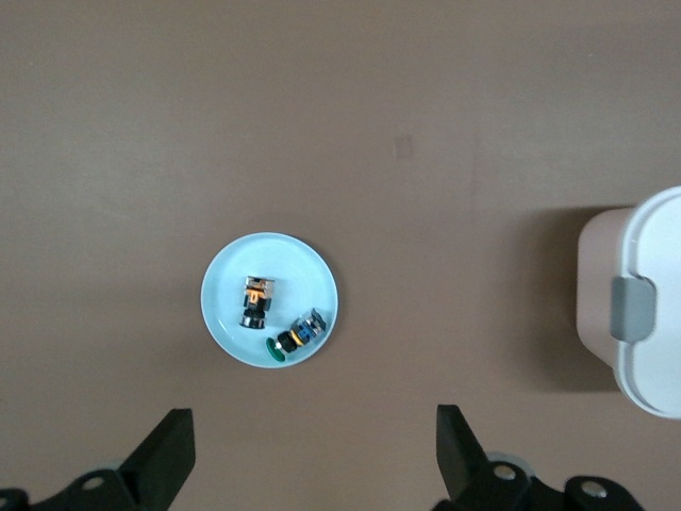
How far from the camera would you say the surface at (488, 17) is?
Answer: About 52.1cm.
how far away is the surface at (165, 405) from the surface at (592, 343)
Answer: I get 58.6cm.
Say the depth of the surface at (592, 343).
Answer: 51.8cm or so.
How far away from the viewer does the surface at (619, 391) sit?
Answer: Somewhere near 56.6cm.
